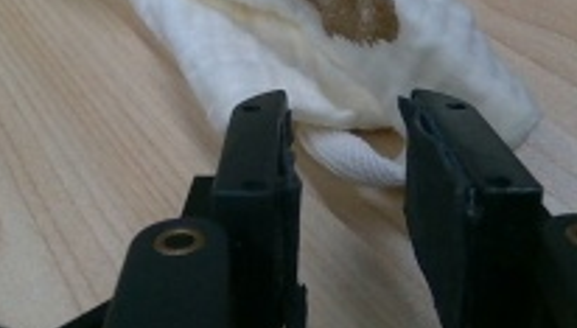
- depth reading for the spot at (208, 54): 0.13 metres.
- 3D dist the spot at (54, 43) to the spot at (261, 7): 0.06 metres.
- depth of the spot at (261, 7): 0.13 metres.
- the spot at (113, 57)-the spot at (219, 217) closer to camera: The spot at (219, 217).
